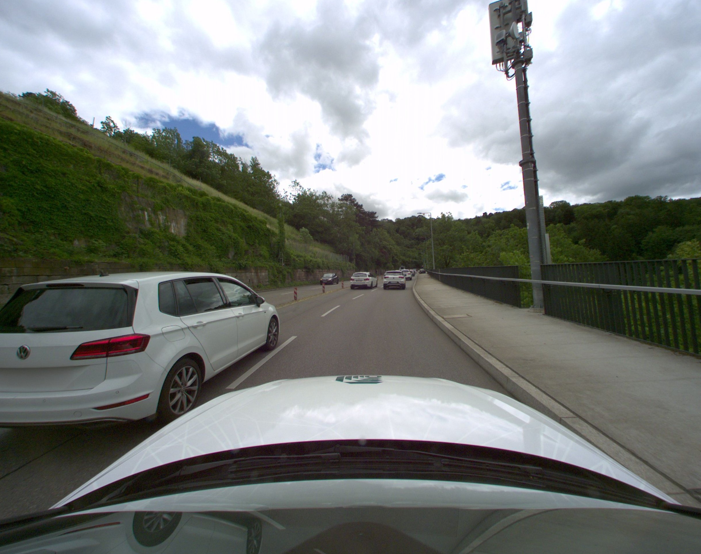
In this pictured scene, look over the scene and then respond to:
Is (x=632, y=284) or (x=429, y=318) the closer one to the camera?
(x=632, y=284)

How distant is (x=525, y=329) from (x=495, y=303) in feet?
13.6

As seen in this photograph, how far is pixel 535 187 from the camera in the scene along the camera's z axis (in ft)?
25.8

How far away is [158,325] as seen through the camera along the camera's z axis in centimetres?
273

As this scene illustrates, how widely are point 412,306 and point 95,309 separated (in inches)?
412

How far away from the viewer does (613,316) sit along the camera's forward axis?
5070 millimetres

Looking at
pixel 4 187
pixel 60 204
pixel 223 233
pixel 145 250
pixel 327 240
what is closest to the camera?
pixel 4 187

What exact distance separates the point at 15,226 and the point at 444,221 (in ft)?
144

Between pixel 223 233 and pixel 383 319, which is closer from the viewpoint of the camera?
pixel 383 319

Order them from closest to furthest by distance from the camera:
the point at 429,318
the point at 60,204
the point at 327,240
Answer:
the point at 429,318 < the point at 60,204 < the point at 327,240

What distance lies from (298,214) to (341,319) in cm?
5992

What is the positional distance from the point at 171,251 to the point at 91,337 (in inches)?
667

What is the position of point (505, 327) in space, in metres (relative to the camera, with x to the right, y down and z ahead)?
(3.37, 1.07, 6.07)

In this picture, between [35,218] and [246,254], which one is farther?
[246,254]

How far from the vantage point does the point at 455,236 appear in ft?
132

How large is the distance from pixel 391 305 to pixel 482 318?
217 inches

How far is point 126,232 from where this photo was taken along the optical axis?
48.4ft

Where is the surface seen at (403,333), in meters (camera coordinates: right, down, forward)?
(1.26, 1.33, 6.72)

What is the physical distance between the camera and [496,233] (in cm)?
3970

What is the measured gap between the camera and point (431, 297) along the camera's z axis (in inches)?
523

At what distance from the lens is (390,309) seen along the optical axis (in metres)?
11.2

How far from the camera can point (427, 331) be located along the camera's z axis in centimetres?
701

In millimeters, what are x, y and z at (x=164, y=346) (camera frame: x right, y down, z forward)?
(-1789, 656, 2738)
